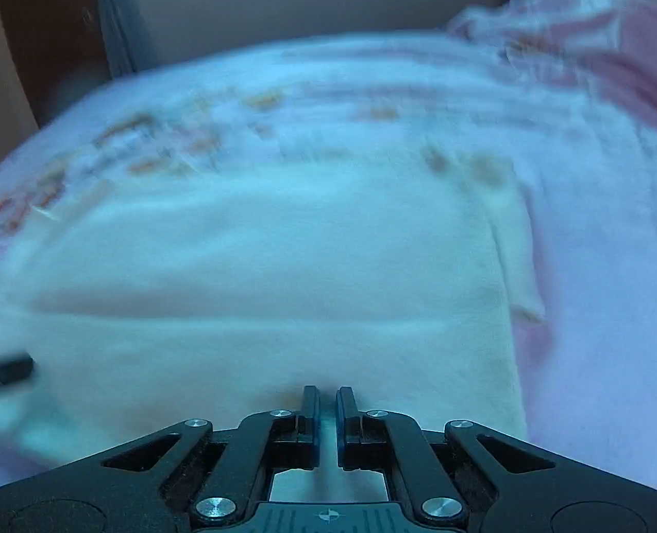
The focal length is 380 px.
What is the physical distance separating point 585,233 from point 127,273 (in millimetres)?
319

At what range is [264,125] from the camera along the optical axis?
0.434 m

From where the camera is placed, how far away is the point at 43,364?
192 millimetres

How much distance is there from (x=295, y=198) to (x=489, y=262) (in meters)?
0.150

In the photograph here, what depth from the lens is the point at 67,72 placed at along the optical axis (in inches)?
66.40

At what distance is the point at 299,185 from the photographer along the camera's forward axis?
0.300 metres

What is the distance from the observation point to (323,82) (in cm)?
55.5

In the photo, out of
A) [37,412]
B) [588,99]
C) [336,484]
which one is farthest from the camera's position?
[588,99]

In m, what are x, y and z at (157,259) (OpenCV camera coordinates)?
(-0.119, -0.007, 0.250)

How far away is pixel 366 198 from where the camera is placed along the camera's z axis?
0.881 feet

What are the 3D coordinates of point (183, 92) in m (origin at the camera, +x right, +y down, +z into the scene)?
(-0.294, -0.362, 0.694)

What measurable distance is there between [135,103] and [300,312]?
0.801 meters

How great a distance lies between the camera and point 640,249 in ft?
0.687

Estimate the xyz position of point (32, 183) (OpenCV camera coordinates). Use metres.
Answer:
(-0.499, -0.156, 0.500)

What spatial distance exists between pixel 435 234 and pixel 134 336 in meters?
0.190

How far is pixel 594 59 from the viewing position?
44.1 centimetres

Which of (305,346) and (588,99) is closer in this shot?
(305,346)

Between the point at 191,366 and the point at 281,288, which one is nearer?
the point at 191,366

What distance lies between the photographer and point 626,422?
0.417ft

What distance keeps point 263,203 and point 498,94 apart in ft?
1.198

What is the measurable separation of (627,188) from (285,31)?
1.689 metres

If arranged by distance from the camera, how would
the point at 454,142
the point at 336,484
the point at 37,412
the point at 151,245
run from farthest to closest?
the point at 454,142
the point at 151,245
the point at 37,412
the point at 336,484

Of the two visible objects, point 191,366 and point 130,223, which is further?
point 130,223
